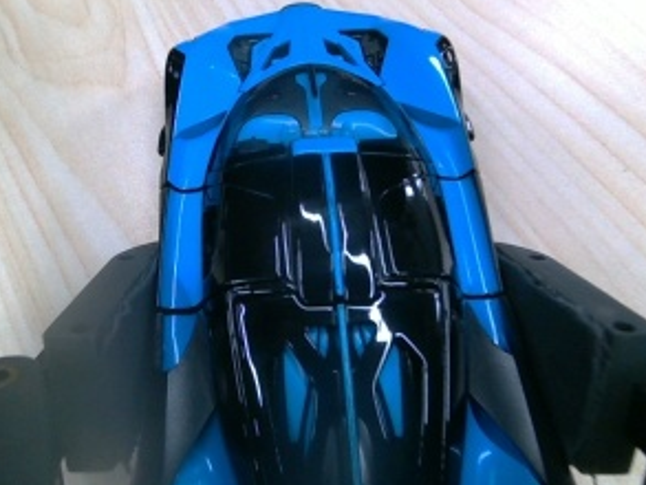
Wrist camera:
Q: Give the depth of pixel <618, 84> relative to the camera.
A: around 14.1 centimetres
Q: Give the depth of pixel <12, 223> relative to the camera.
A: around 11.1 centimetres
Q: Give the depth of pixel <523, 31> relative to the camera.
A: around 14.9 centimetres
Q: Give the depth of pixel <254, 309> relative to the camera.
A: around 7.3 centimetres
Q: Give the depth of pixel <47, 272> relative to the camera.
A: around 10.6 centimetres
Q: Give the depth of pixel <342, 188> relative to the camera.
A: around 7.9 centimetres
